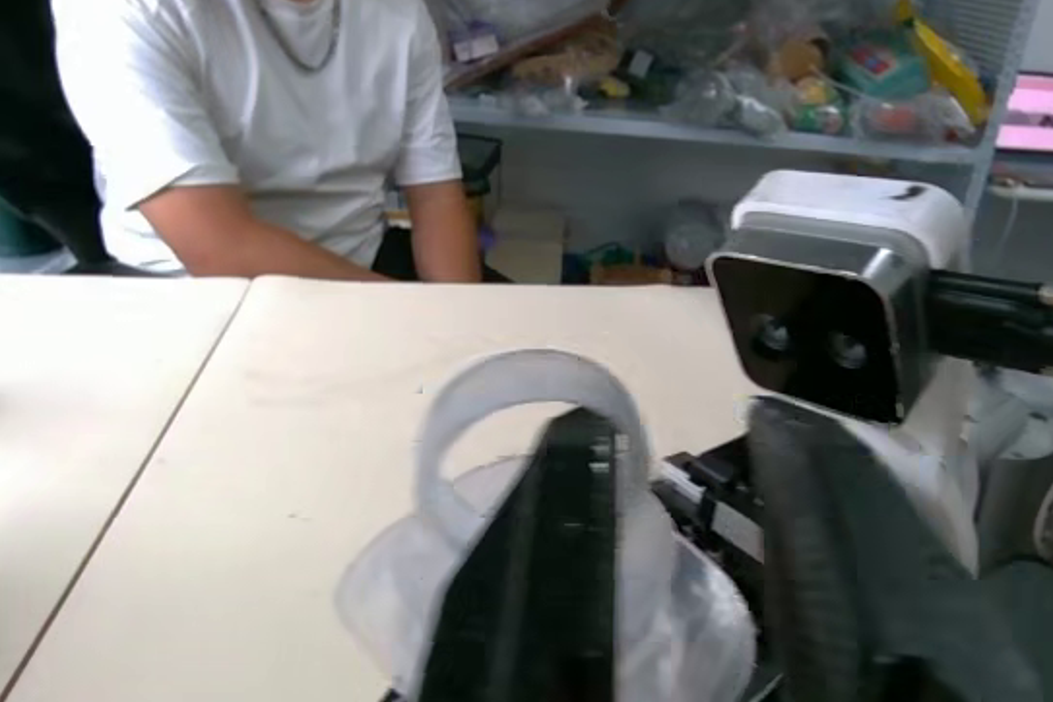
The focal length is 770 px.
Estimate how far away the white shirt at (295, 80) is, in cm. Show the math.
Actual size ≈ 39.1 cm
Edges: (64, 85), (440, 77)
Size in pixels = √((440 − 64)² + (85 − 77)²) = 376 px
Distance = focal length × actual size / size in pixels = 770 × 39.1 / 376 = 80.1 cm
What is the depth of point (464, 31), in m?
1.491
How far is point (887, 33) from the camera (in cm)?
155.2
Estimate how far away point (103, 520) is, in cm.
34.6
